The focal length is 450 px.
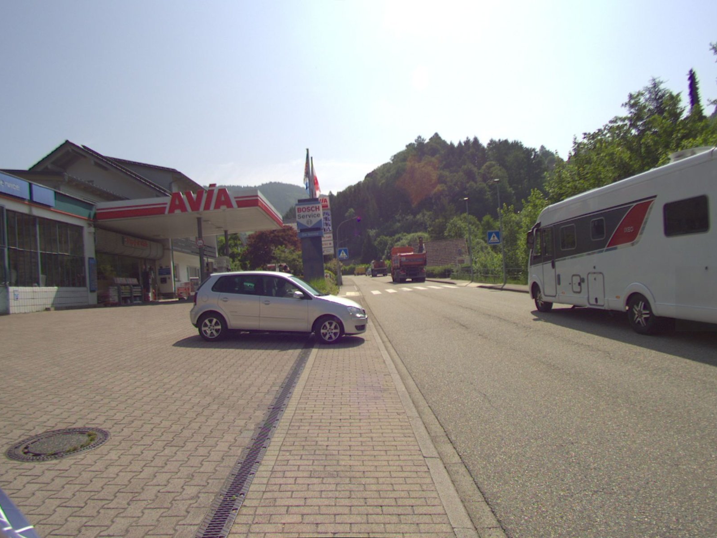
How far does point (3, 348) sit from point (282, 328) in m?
5.00

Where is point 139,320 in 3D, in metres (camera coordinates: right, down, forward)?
(-6.33, 1.46, 12.67)

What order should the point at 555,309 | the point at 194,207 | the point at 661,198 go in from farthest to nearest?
1. the point at 194,207
2. the point at 555,309
3. the point at 661,198

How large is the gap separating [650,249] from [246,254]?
4989 cm

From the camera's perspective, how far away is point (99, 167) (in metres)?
27.9

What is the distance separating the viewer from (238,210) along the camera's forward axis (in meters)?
21.2

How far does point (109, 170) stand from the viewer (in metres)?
27.3

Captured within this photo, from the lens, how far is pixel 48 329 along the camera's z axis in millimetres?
10839

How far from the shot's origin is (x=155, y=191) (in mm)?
27072

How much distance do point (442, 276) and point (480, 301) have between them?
94.4ft

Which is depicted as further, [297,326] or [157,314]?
[157,314]

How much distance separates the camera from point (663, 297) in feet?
24.6

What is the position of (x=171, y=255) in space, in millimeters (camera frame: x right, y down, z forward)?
(-12264, -855, 28858)

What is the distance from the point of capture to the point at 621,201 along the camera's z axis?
27.7 ft

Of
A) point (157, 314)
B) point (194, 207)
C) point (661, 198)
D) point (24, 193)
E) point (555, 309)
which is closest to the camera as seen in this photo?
point (661, 198)

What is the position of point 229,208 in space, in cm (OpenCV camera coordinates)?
(-609, -276, 2086)

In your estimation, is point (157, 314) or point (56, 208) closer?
point (157, 314)

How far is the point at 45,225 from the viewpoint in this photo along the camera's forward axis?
20.0 meters

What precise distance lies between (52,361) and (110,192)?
25366mm

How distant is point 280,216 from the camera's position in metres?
28.4

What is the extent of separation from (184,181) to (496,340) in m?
28.7

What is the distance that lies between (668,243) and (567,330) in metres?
2.45

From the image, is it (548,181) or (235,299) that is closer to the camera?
(235,299)
